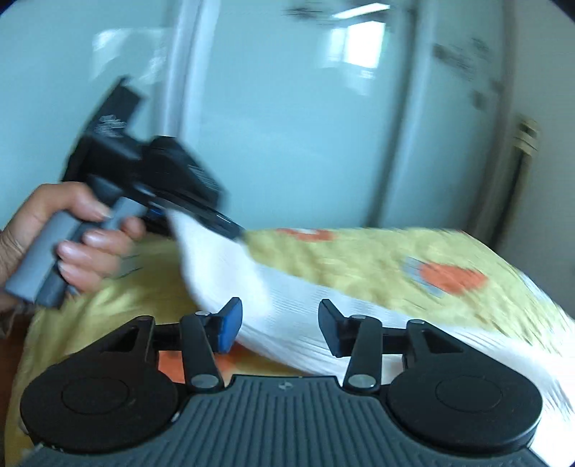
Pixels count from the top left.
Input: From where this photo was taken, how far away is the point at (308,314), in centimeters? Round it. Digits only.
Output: 26
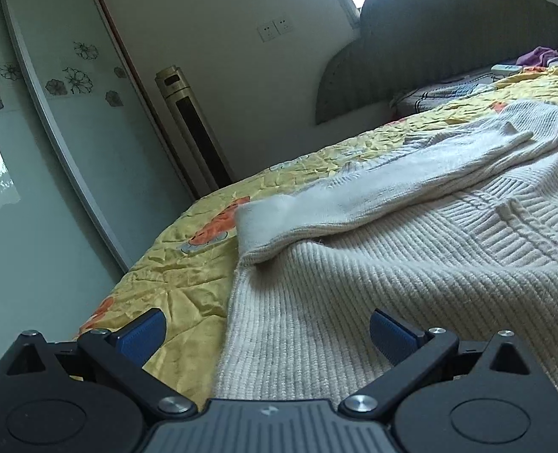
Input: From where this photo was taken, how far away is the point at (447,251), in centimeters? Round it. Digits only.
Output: 20
